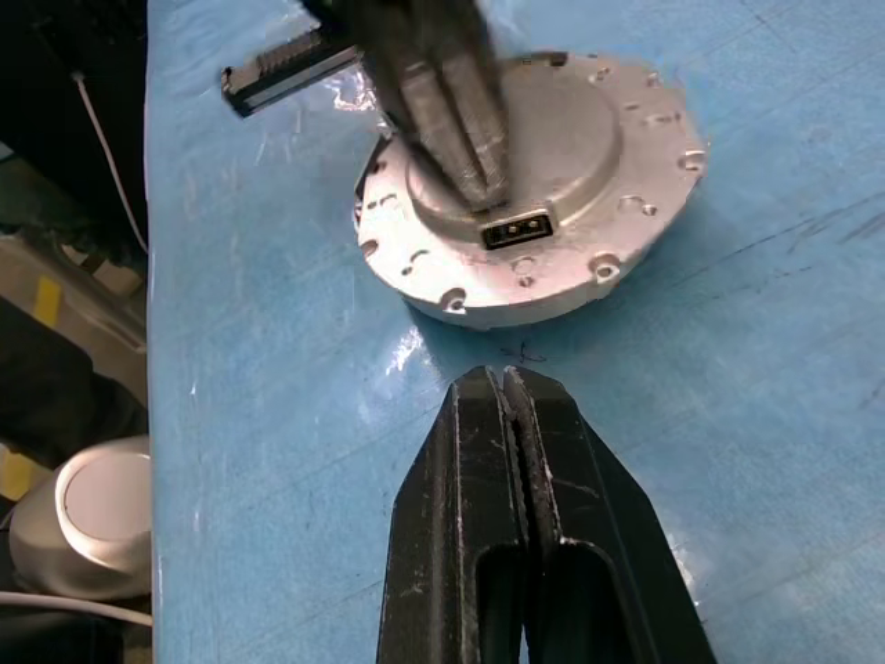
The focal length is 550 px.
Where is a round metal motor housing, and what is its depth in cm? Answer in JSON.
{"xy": [606, 145], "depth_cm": 14.2}
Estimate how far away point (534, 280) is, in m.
0.137
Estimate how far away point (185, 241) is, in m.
0.246
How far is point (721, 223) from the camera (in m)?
0.162
